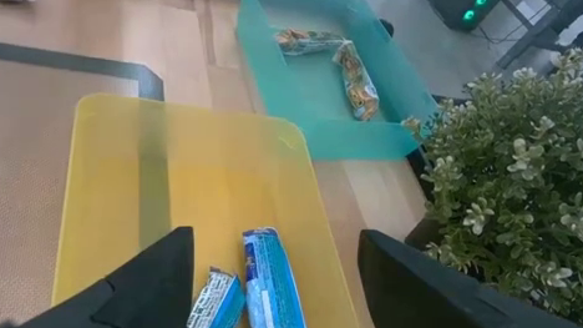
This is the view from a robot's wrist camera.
The smooth translucent yellow tray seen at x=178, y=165 — left of the gripper or not?
Answer: yes
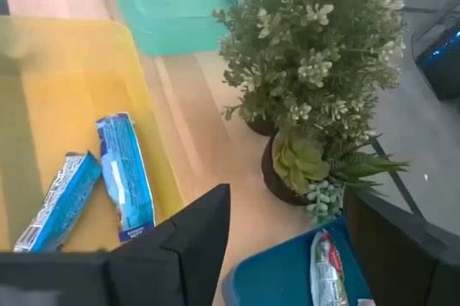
The smooth translucent yellow tray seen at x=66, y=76 — left of the gripper or not?
Answer: yes
